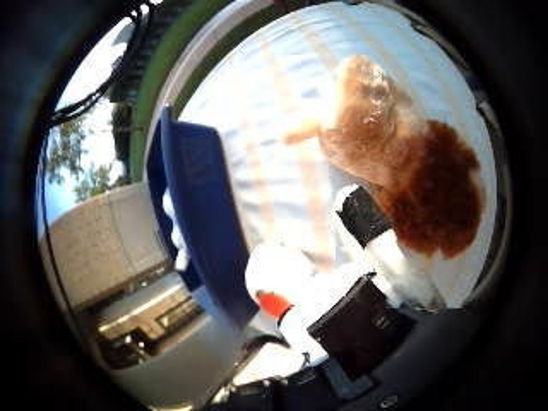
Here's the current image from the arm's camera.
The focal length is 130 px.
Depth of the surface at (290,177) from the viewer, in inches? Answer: 5.8 inches.
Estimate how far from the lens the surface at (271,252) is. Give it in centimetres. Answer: 13.6 centimetres.
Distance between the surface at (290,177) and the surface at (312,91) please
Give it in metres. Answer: 0.098 metres.
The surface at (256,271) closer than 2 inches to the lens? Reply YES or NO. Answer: NO.
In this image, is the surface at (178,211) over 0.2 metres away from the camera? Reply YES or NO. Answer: NO.
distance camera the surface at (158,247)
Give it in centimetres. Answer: 96.9 centimetres.
